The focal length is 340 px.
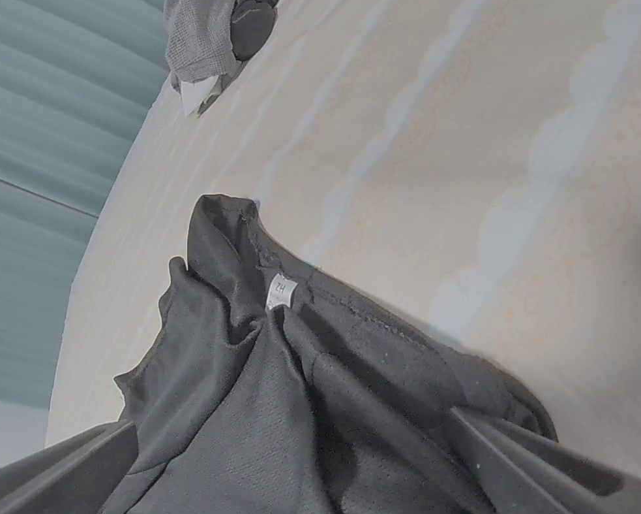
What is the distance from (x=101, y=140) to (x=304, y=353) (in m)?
1.627

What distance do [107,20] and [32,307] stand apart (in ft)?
5.009

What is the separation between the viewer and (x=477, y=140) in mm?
110

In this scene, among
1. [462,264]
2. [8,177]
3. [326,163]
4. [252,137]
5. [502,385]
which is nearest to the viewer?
[502,385]

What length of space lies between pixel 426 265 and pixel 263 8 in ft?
1.215

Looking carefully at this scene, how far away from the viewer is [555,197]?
8.5 centimetres

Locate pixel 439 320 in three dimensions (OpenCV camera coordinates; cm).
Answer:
(3.7, 1.9, 10.1)

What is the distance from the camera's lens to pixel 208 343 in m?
0.172

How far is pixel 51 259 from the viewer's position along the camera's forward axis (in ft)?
4.666

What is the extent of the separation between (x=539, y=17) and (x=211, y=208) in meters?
0.204

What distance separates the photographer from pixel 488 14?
121 mm

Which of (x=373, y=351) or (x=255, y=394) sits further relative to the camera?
(x=255, y=394)

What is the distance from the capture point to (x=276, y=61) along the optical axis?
0.278 metres

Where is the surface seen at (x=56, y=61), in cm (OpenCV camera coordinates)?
(-108.9, -83.3, 103.7)

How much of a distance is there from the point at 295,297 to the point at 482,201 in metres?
0.089

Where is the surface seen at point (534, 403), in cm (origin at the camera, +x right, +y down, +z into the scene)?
(5.4, 3.6, 7.3)

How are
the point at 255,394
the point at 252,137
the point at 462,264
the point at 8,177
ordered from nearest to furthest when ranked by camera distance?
the point at 462,264 → the point at 255,394 → the point at 252,137 → the point at 8,177

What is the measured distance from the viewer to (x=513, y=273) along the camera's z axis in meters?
0.089

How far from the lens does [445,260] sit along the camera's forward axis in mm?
106

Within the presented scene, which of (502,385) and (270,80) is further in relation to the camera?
(270,80)

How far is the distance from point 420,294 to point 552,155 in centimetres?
6.0

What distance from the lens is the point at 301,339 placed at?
129 mm

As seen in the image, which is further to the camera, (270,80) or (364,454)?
(270,80)
